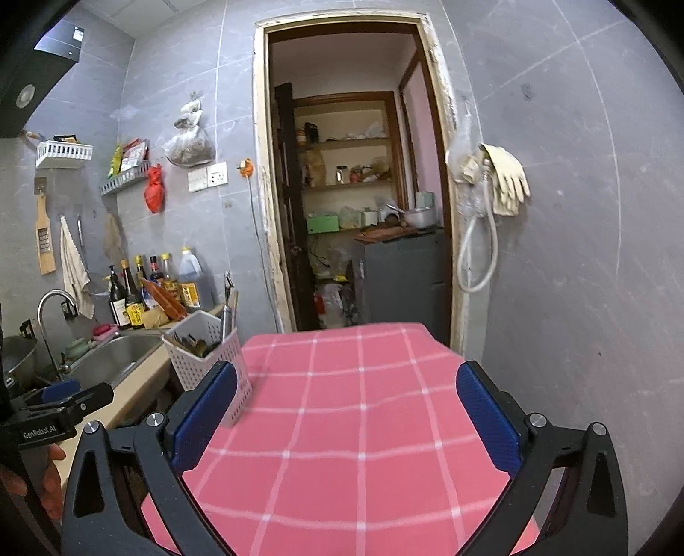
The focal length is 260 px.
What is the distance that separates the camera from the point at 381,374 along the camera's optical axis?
0.471 m

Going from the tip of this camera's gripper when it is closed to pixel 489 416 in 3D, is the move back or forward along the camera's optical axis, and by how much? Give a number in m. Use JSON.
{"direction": "back", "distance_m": 0.053}

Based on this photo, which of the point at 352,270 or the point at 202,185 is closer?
the point at 202,185

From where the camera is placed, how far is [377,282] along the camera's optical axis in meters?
1.336

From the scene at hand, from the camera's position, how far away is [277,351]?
1.886 ft

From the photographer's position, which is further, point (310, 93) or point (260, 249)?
point (310, 93)

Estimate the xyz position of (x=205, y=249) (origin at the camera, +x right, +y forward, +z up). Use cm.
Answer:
(-53.5, 91.2, 14.9)

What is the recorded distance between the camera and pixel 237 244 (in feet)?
2.992

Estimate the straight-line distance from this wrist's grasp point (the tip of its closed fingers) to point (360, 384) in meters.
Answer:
0.353

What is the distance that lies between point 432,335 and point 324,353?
1.046 meters

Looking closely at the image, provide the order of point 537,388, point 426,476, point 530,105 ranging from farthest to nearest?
point 537,388 > point 530,105 > point 426,476

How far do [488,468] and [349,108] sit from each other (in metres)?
2.449

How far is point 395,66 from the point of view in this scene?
1600mm

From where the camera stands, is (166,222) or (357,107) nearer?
(166,222)

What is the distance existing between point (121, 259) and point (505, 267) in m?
1.576

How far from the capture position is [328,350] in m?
0.559

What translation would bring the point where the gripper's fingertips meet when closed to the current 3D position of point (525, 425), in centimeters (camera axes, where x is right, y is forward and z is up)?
(5.8, -6.8, -0.8)

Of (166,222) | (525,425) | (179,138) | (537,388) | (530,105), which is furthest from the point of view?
(166,222)

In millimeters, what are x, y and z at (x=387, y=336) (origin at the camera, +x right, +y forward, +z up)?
(97, 577, -107)

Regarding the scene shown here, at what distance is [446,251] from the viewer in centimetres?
104.3

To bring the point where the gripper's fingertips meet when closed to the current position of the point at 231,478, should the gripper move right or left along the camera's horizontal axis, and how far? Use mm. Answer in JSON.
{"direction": "left", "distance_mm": 146}

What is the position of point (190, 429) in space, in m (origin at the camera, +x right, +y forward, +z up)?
(-0.050, 0.067, -0.046)

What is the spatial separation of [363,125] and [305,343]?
2.088 meters

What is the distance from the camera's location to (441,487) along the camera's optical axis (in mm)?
222

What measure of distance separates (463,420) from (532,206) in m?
0.649

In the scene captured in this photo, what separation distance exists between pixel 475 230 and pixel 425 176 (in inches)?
36.91

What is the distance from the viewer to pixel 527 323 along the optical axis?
0.701 meters
